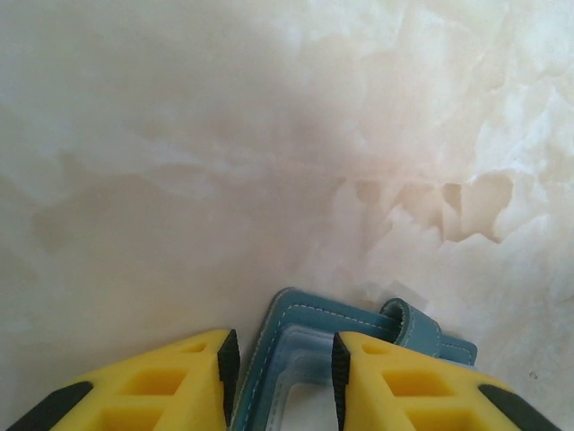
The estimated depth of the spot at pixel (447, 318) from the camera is 13.7 cm.
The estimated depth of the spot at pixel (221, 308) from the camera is 9.0 cm.
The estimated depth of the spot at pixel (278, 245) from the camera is 9.2 cm.
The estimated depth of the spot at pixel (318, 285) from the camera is 10.2 cm.
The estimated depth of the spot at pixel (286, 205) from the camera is 9.0 cm.
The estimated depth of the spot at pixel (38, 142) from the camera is 6.3 cm.
